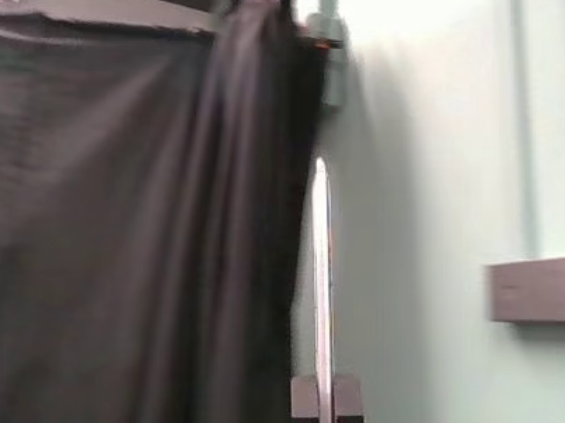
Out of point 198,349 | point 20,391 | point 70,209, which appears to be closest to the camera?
point 198,349

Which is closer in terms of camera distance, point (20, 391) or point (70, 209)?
point (20, 391)

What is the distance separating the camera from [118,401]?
1166mm

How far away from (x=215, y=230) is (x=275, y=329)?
0.231 meters

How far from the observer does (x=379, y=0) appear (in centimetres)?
131.1

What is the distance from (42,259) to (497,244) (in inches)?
37.16

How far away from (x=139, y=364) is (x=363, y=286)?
0.508 meters

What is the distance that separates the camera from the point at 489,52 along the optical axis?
94.2 centimetres

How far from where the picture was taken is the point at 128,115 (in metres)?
1.321

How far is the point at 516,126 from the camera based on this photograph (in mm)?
866

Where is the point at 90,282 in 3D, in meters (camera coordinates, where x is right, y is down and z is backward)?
(-0.423, 0.155, -1.227)

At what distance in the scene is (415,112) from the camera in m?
1.124

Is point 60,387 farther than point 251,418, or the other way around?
point 60,387

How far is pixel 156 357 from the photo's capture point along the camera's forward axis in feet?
3.609

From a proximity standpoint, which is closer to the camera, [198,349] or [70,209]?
[198,349]

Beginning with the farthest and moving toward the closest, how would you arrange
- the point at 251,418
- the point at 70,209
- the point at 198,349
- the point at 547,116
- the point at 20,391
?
the point at 70,209, the point at 20,391, the point at 198,349, the point at 251,418, the point at 547,116

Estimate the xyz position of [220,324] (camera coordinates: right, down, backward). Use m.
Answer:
(-0.113, 0.207, -1.023)

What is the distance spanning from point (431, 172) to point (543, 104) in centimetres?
27.0

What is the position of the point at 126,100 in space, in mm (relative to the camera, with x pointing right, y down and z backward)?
(-375, -270, -1328)

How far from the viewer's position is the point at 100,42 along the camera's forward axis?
1.361m

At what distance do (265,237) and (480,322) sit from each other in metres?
0.433

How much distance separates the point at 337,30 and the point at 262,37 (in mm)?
315

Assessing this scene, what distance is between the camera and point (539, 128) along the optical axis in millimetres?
824
